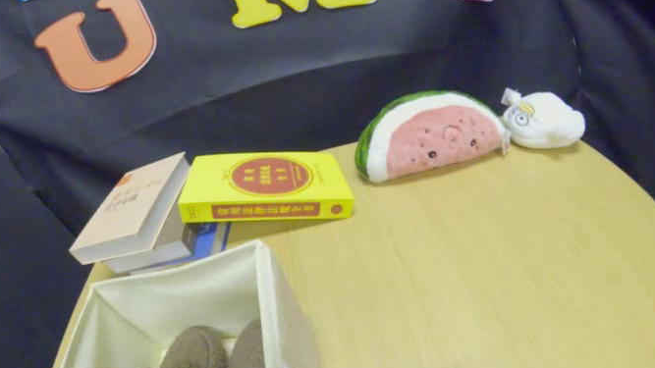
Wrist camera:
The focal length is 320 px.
Give me the range from the camera to the surface at 446,182. Give it in mm. Roughly is fine. Spell it out.
Five hundred forty-four millimetres
what depth is the surface at 182,88 at
Give it in mm. Roughly is fine. Spell it out.
Six hundred eighty-two millimetres
Which of the surface at 517,358 and the surface at 491,206 is at the greater distance from the camera?
The surface at 491,206
Is the surface at 496,289 nearer the camera than the surface at 136,203 is?
Yes
How far from the camera would you say the surface at 86,325 is (mm)? Roughly is fine. Spell it out.
One hundred ninety-three millimetres
